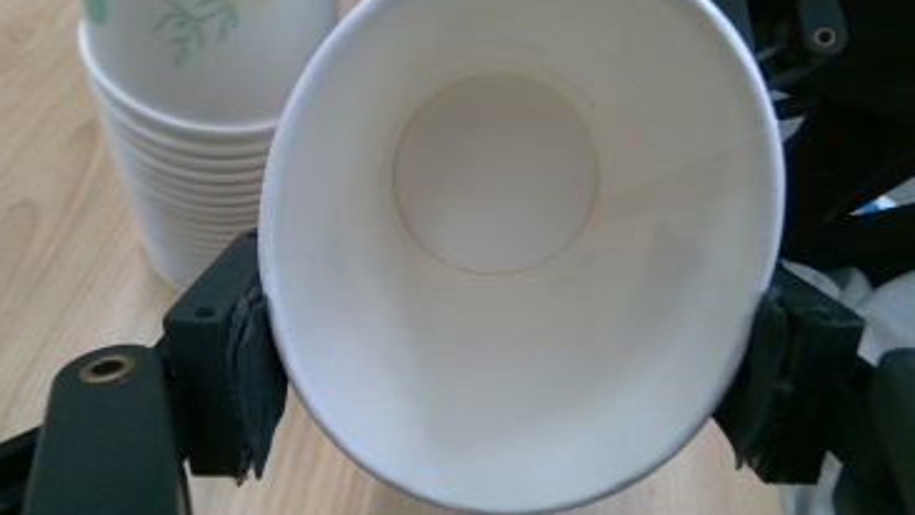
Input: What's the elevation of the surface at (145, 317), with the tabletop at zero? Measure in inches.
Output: 0.0 inches
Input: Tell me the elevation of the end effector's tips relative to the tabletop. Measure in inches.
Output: 4.8 inches
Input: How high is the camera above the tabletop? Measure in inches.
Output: 8.5 inches
